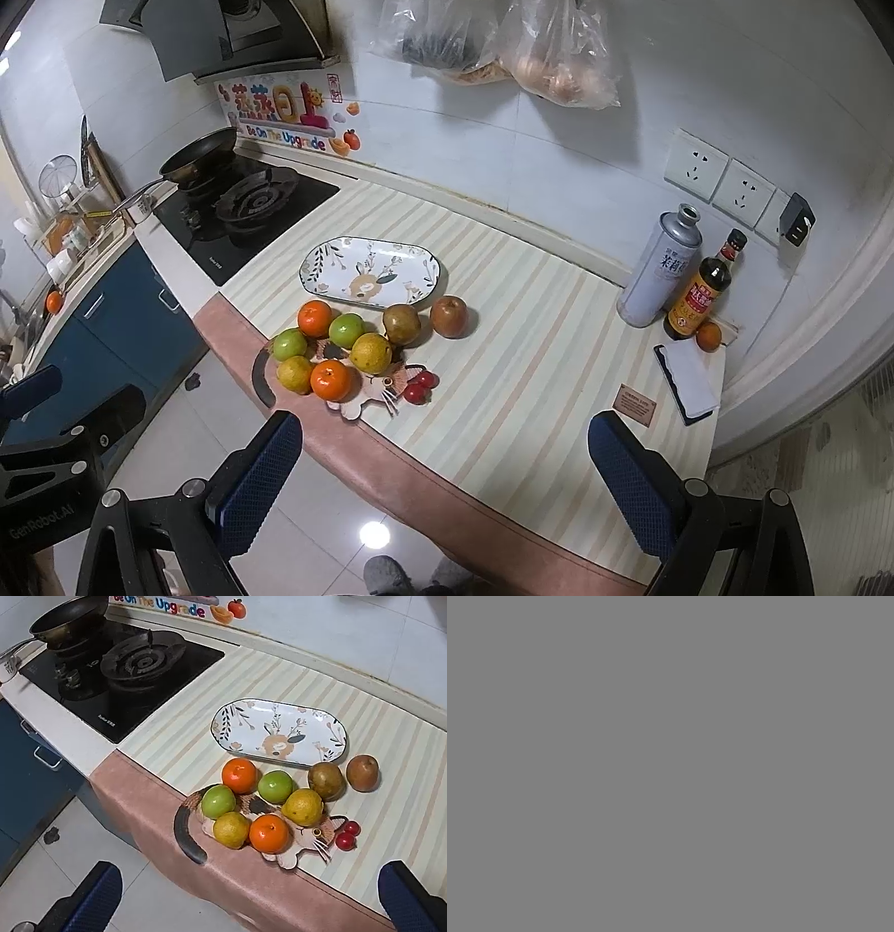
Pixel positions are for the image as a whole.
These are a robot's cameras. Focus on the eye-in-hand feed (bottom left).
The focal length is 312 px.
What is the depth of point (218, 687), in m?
0.75
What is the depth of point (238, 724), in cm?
65.7
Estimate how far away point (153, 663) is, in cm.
79.3
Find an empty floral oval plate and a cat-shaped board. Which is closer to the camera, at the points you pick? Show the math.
Empty floral oval plate: pixel (280, 733), depth: about 64.0 cm
Cat-shaped board: pixel (293, 850), depth: about 49.9 cm
Compare the depths: 49.9 < 64.0
Answer: cat-shaped board
